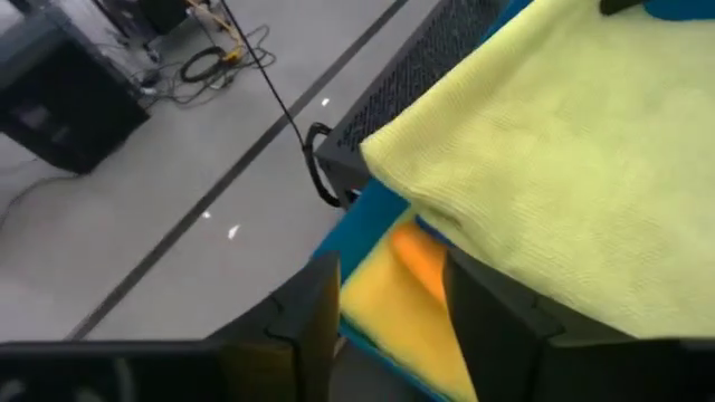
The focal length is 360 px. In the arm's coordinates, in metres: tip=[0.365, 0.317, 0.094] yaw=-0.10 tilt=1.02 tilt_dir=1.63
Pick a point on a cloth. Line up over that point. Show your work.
Cloth: pixel (544, 156)
Where the gripper would land: (419, 331)
Gap right in the picture ≈ 0.064 m
Gap up in the picture ≈ 0.058 m
Picture right, in the arm's axes = (cos(yaw), sin(yaw)) = (cos(-0.10), sin(-0.10)) = (0.995, -0.100)
Picture up, in the arm's axes = (-sin(yaw), cos(yaw)) = (0.100, 0.995)
Move = gap right * picture right + gap up * picture up = 0.064 * (0.995, -0.100) + 0.058 * (0.100, 0.995) = (0.069, 0.051) m
Target = tip + move = (0.365, 0.317) + (0.069, 0.051) = (0.434, 0.368) m
Length of the move = sqrt(0.069^2 + 0.051^2) = 0.086 m
Lined up to begin with (within 0.02 m)? 0.086 >= 0.02, so no
